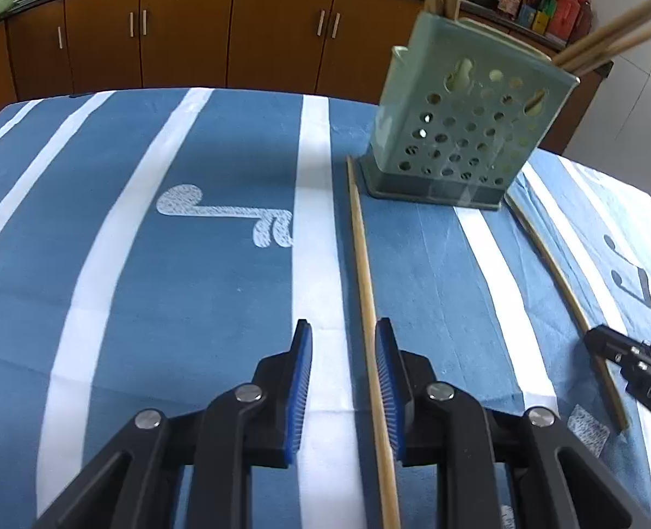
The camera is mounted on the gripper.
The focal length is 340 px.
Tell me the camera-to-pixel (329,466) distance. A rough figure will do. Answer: Approximately 13 centimeters
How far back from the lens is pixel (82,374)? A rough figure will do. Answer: Approximately 13 centimeters
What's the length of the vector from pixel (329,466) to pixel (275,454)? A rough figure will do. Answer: Approximately 8 centimeters
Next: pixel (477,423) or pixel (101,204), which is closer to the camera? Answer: Pixel (477,423)
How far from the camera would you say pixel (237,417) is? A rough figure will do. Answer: Approximately 7 centimeters
